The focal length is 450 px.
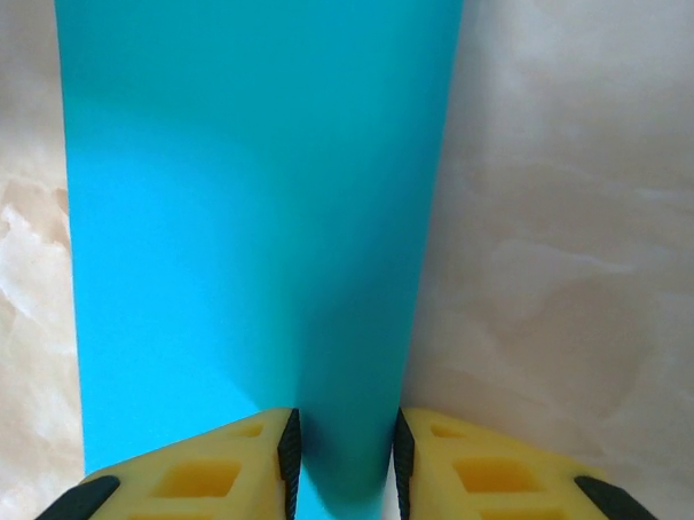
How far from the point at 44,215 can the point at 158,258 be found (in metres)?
0.044

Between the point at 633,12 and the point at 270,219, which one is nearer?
the point at 633,12

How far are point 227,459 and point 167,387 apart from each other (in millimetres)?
49

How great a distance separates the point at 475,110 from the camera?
77 millimetres

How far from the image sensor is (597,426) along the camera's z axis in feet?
0.268

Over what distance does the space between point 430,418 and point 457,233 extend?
35 millimetres

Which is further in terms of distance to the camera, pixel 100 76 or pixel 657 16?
pixel 100 76

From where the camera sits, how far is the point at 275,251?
9.1 centimetres

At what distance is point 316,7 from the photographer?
0.254 feet

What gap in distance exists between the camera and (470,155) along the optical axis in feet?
0.258

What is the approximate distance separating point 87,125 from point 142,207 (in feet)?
0.077

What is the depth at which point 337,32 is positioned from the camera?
7.7 centimetres

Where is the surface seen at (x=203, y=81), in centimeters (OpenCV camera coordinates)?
(-2.8, -3.5, 8.8)

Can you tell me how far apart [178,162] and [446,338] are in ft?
0.217

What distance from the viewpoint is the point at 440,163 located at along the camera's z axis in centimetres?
8.1

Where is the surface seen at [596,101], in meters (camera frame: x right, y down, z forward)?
(0.039, -0.025, 0.070)

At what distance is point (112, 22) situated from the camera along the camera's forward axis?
0.309 feet

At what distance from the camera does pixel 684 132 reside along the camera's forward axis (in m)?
0.067

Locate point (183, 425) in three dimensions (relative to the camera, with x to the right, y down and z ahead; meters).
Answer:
(-0.041, 0.042, 0.113)
